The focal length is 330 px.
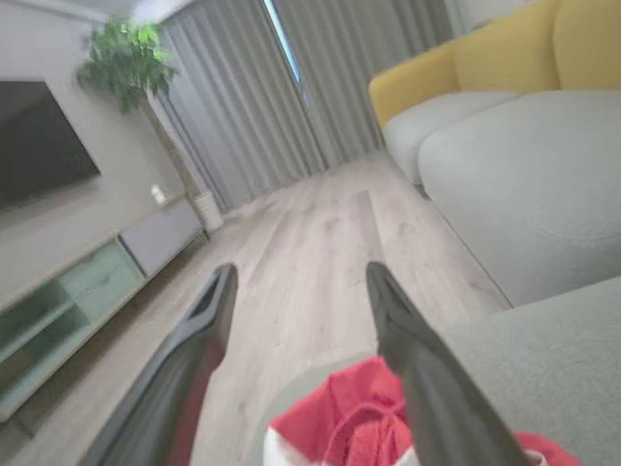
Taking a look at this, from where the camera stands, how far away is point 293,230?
220.2cm

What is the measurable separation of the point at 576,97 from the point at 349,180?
6.072ft

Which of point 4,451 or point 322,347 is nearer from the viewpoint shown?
point 322,347

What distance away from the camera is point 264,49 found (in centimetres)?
331.1

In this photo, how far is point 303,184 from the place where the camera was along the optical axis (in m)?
3.43

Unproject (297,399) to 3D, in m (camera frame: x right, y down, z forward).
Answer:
(-0.017, 0.210, 0.399)

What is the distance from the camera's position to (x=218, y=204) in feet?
12.94

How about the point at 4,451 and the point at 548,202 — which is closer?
the point at 548,202

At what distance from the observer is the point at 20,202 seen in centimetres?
171.0

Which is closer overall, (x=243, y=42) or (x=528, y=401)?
(x=528, y=401)

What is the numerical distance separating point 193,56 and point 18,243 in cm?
256.7

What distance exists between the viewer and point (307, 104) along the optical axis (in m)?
3.47

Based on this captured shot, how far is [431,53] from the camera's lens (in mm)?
2437

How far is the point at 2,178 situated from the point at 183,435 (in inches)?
90.99

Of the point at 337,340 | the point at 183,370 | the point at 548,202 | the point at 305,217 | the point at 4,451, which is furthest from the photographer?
the point at 305,217

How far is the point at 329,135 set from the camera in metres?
3.55

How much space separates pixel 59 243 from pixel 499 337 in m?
2.39

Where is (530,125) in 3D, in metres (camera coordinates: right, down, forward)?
(0.608, -0.298, 0.912)

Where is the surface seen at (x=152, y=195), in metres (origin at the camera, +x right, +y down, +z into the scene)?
(-1.436, -0.342, 2.910)

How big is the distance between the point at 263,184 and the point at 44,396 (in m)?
2.81

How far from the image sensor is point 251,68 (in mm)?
3386

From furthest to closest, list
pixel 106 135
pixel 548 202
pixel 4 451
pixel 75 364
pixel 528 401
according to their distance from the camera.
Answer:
pixel 106 135 → pixel 75 364 → pixel 4 451 → pixel 548 202 → pixel 528 401

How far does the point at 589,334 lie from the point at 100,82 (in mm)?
3344
